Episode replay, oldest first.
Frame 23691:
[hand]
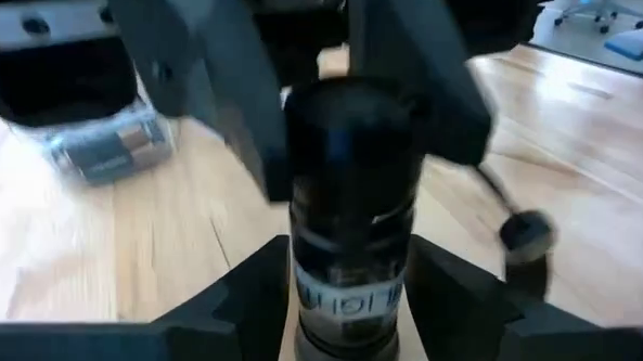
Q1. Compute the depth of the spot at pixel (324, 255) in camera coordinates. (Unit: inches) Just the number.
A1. 3

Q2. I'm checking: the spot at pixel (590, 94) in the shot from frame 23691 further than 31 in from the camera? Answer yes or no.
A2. No

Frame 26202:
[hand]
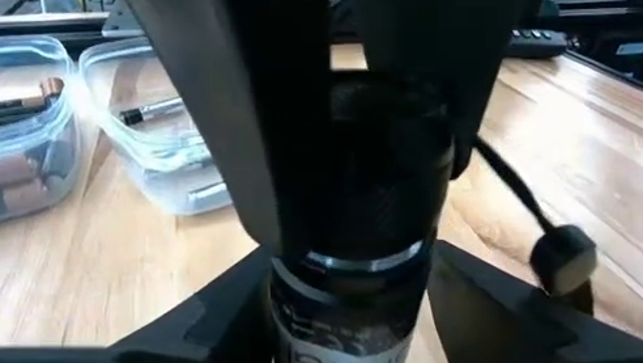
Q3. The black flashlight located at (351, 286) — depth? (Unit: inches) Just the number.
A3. 3

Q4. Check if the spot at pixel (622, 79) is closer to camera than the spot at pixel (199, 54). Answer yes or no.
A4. No

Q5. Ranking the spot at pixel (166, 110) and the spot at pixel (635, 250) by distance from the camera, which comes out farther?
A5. spot at pixel (166, 110)

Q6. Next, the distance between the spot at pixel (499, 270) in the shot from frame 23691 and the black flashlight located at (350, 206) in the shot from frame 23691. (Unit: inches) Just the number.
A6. 5

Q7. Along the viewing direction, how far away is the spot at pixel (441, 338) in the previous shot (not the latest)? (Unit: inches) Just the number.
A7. 3

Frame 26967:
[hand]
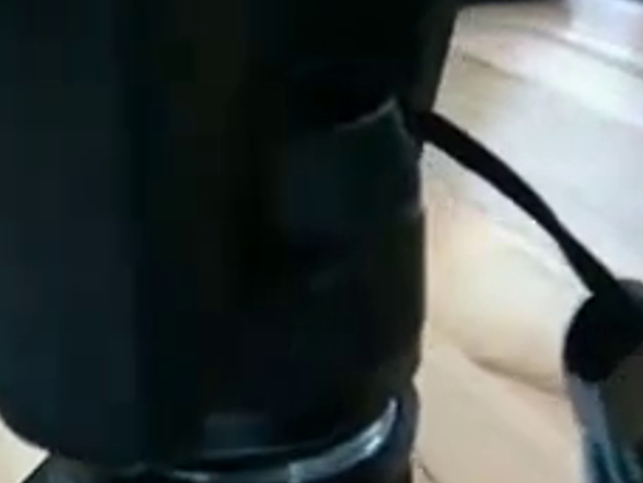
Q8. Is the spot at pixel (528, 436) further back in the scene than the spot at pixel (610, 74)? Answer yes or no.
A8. No

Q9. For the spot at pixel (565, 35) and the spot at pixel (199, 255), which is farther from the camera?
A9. spot at pixel (565, 35)

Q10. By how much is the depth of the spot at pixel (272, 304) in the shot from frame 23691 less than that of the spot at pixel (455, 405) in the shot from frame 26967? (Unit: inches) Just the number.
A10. 5

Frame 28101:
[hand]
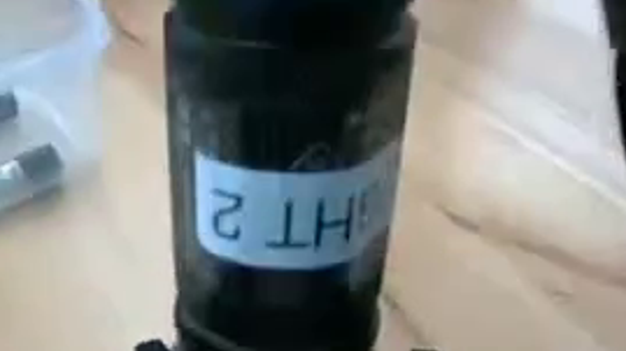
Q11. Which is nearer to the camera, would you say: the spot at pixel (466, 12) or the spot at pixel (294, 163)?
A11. spot at pixel (294, 163)

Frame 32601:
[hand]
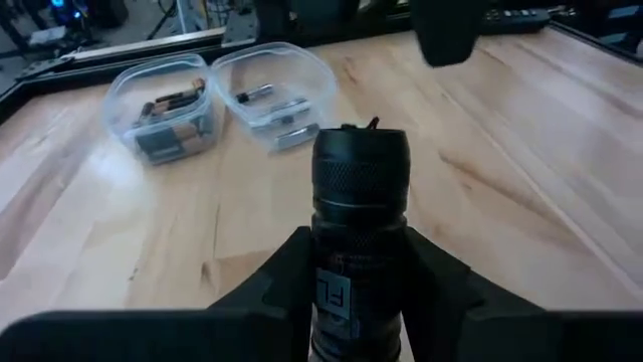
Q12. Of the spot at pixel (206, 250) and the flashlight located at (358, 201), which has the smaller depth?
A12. flashlight located at (358, 201)

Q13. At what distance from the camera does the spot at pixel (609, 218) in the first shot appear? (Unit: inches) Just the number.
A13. 7

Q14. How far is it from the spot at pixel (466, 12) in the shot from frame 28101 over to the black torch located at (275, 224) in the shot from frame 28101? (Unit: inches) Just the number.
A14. 11

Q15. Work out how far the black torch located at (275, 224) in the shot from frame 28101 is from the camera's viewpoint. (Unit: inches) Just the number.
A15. 3

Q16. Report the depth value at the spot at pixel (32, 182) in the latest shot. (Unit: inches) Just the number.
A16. 12

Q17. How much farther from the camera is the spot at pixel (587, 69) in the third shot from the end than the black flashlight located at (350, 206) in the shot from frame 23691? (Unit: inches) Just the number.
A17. 13

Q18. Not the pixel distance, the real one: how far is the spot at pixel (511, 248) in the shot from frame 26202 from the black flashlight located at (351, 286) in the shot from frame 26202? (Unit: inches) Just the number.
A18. 6

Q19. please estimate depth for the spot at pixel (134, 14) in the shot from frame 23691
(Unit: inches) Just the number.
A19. 3

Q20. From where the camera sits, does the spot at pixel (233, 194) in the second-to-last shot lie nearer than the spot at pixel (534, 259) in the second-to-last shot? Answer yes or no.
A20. Yes

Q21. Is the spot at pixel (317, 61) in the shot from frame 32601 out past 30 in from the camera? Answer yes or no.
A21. No

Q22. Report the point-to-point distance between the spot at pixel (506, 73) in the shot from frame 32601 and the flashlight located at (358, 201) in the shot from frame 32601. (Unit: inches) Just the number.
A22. 14

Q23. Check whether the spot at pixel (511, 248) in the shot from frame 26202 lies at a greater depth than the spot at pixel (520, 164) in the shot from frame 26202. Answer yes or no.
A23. No

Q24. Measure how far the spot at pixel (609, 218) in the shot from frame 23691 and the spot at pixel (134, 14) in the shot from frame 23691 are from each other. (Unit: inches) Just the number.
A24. 9

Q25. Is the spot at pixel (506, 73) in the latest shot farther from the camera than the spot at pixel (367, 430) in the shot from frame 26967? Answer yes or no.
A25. Yes

